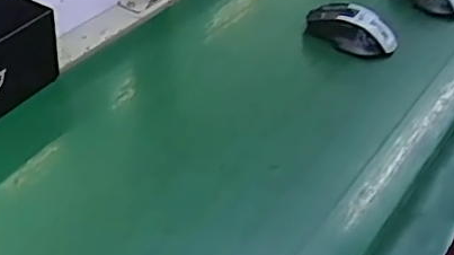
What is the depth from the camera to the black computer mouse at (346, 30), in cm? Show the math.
Edges: (308, 12), (397, 45)
Physical size across the view ≈ 12.2 cm
Size in the image = √((397 - 308)² + (45 - 12)²) = 95 px
Focal length ≈ 640 px
Distance = focal length × physical size / size in the image = 640 × 12.2 / 95 = 82.2 cm
